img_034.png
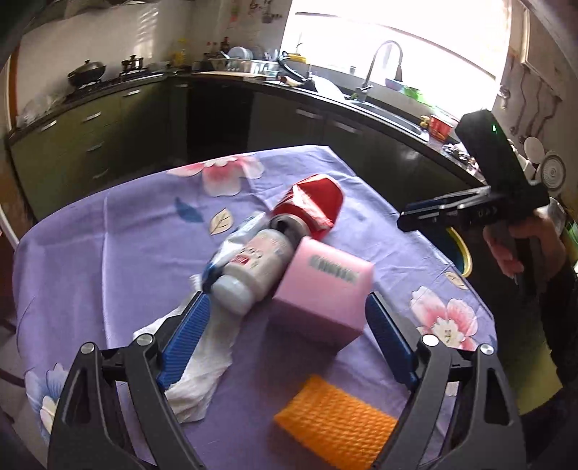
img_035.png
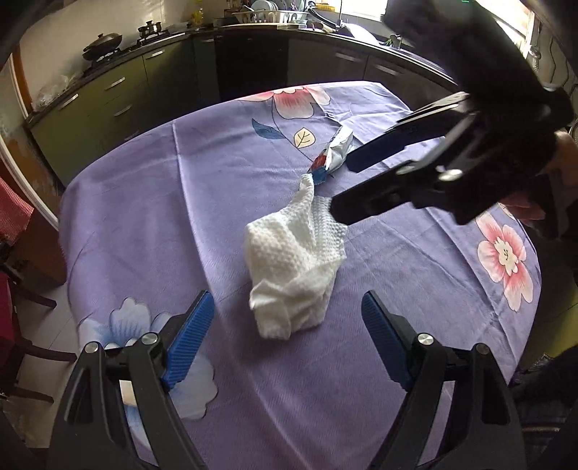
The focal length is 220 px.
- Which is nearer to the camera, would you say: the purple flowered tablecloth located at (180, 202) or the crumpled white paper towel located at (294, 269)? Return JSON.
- {"estimate": "crumpled white paper towel"}
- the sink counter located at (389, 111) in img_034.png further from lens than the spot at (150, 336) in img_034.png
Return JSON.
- {"estimate": true}
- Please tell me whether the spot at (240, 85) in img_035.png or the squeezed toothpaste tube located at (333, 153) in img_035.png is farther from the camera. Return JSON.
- {"estimate": "spot at (240, 85) in img_035.png"}
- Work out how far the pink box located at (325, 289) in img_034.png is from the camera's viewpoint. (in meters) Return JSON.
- {"estimate_m": 0.177}
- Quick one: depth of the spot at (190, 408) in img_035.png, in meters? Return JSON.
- {"estimate_m": 0.116}
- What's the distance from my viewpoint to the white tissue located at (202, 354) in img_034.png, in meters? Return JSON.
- {"estimate_m": 0.157}
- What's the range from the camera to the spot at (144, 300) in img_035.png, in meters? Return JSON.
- {"estimate_m": 0.156}
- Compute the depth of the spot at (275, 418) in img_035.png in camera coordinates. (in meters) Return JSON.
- {"estimate_m": 0.118}
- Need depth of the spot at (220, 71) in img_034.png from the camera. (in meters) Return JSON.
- {"estimate_m": 1.053}
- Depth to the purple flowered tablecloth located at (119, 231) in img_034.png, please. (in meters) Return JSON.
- {"estimate_m": 0.233}
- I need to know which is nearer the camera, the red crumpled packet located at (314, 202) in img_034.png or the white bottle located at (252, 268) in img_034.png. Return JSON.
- {"estimate": "white bottle"}
